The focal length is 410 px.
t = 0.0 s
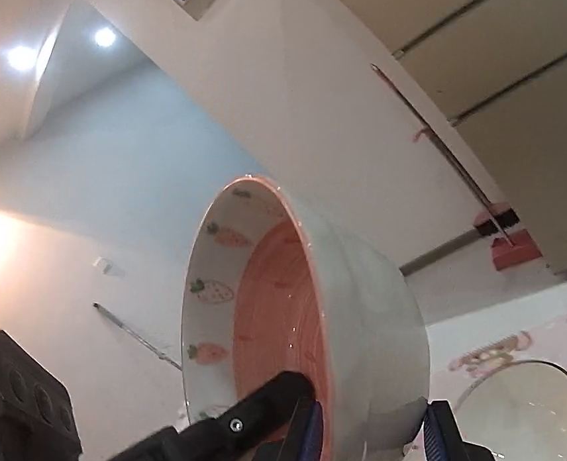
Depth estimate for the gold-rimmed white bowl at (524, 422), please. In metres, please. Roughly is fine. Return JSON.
{"result_m": 0.2}
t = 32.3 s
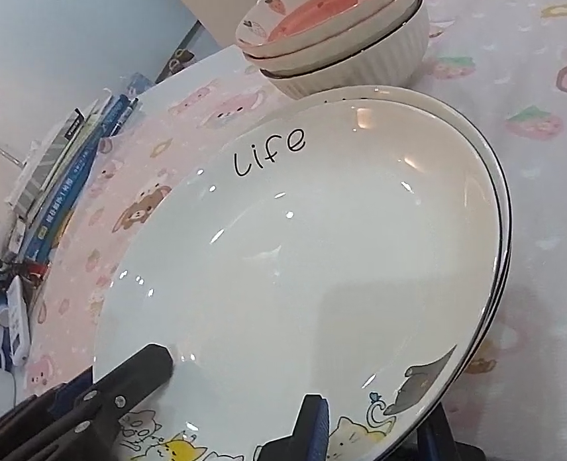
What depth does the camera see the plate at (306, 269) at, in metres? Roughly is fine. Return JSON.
{"result_m": 0.2}
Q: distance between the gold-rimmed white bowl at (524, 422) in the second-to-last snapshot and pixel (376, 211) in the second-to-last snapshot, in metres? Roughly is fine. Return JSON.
{"result_m": 1.7}
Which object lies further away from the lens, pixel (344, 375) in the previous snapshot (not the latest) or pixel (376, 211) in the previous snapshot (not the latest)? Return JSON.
{"result": "pixel (376, 211) in the previous snapshot (not the latest)"}
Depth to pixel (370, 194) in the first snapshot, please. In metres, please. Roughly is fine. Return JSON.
{"result_m": 1.8}
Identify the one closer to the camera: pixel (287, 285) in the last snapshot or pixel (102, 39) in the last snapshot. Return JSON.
{"result": "pixel (287, 285) in the last snapshot"}
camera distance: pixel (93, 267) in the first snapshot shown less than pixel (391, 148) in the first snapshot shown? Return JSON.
{"result": false}
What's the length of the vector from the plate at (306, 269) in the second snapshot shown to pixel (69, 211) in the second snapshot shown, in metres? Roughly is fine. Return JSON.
{"result_m": 0.5}
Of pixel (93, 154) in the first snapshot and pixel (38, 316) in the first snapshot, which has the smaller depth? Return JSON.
{"result": "pixel (38, 316) in the first snapshot"}
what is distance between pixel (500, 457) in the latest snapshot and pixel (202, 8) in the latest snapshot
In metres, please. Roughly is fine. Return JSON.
{"result_m": 2.0}
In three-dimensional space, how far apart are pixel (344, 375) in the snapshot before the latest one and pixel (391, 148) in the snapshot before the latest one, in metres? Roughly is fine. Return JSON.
{"result_m": 1.7}
